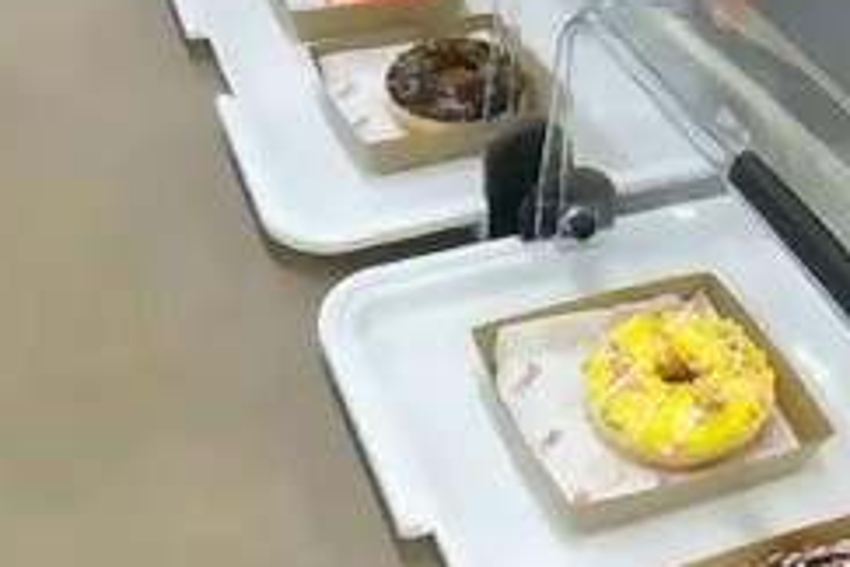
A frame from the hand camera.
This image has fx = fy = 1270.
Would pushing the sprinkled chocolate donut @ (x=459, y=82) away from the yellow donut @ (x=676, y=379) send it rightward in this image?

no

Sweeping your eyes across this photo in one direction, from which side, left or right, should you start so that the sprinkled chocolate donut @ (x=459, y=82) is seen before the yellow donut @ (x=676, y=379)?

left

